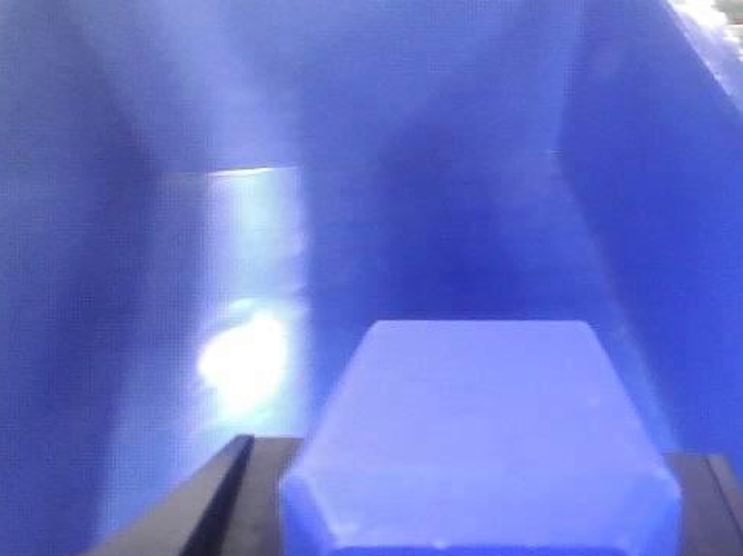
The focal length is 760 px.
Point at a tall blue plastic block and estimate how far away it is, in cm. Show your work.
Location: (481, 493)
Edges: (284, 530), (675, 530)
Size in pixels = 675 − 284 = 391 px
Real size ≈ 4.1 cm
Depth = focal length × real size ÷ size in pixels = 760 × 4.1 ÷ 391 = 8.0 cm
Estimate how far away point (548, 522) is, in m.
0.07
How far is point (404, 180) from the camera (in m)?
0.54
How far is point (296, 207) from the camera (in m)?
0.52
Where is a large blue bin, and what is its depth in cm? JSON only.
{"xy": [227, 184], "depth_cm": 53.0}
